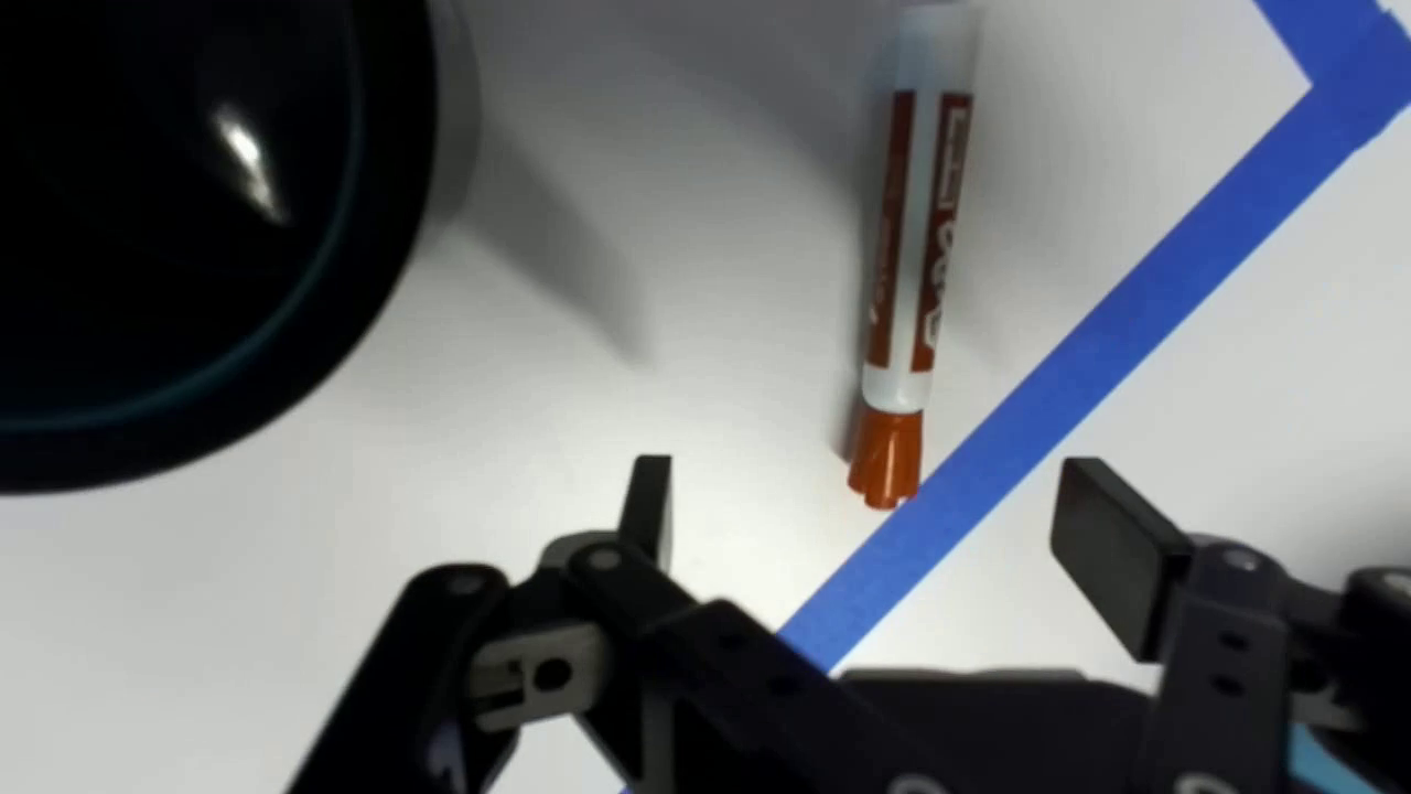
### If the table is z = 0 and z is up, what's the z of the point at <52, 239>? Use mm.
About 31 millimeters

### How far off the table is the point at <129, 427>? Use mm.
About 87 millimeters

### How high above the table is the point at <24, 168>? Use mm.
About 21 millimeters

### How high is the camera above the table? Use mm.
About 190 millimeters

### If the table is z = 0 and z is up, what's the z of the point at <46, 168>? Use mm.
About 19 millimeters

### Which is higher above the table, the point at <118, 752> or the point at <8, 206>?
The point at <8, 206>

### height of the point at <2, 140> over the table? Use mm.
About 21 millimeters

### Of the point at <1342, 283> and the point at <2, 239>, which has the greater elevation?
The point at <2, 239>

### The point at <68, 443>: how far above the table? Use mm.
About 86 millimeters

